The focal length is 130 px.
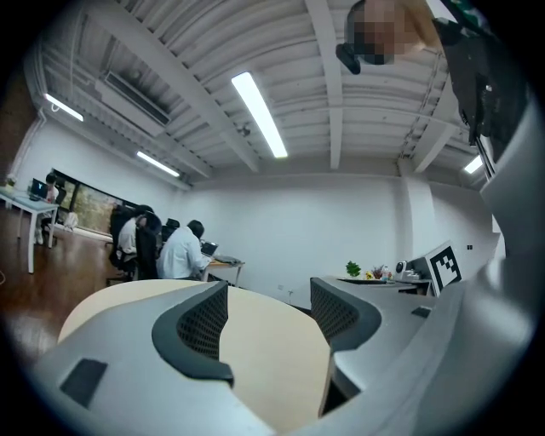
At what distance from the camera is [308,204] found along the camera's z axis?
239.8cm

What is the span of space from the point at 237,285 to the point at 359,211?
8.021 ft

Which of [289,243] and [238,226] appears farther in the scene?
[238,226]

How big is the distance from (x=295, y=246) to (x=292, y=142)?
6.478 ft

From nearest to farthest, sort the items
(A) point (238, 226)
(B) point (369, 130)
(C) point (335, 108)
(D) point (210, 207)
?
(C) point (335, 108) < (B) point (369, 130) < (A) point (238, 226) < (D) point (210, 207)

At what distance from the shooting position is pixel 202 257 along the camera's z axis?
3.889ft

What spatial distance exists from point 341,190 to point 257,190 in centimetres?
177.6

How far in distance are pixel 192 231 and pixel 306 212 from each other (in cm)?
191.1

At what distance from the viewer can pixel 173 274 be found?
97.4 cm

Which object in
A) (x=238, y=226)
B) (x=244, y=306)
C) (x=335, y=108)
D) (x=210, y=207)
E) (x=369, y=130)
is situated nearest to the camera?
(x=244, y=306)

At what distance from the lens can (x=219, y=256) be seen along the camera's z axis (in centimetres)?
173.4

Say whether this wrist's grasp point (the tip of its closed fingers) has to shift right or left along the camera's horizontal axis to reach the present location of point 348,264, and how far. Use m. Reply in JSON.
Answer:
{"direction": "right", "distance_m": 1.107}

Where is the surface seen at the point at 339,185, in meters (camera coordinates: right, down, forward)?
(1.348, -0.590, 2.266)

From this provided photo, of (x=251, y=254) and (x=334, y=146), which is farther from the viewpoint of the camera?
(x=251, y=254)

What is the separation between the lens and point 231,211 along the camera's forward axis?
304.9 centimetres

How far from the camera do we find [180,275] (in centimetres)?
102.4

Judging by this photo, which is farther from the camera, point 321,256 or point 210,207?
point 210,207

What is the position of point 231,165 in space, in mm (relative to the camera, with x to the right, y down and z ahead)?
(-1066, -1391, 3346)

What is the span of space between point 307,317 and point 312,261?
1.657 m

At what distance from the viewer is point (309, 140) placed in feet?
6.924

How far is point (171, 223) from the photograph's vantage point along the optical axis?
2.318 metres

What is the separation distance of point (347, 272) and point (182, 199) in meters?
5.084

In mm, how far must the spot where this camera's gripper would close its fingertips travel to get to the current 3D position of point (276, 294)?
2539

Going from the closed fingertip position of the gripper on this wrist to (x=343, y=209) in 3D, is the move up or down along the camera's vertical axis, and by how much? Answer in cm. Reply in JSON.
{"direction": "up", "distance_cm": 15.7}

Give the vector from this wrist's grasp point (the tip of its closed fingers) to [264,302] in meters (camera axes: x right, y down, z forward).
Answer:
(-0.041, 0.496, 0.604)

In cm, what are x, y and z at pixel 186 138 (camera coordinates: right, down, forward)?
(-189.5, -177.5, 237.3)

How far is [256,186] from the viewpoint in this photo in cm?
294.7
